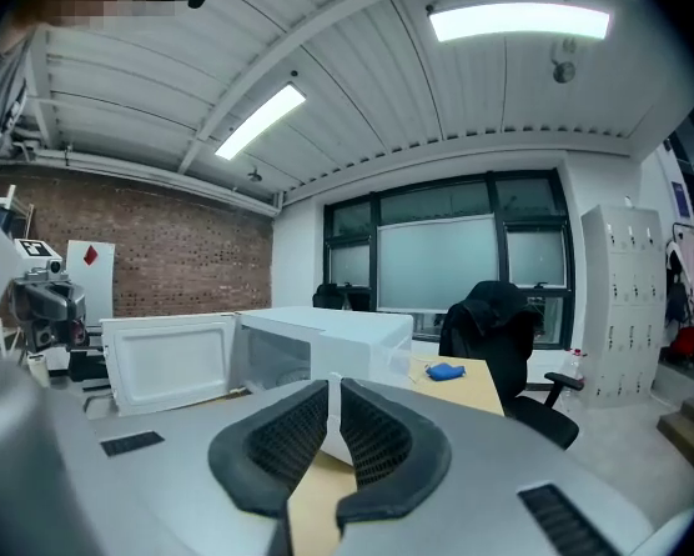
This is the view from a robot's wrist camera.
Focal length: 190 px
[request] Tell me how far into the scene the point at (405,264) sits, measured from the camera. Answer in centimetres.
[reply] About 278.8 centimetres.
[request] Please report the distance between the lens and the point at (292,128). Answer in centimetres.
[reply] About 187.3 centimetres.
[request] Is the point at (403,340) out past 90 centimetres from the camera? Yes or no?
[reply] No.
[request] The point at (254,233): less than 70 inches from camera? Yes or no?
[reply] No.
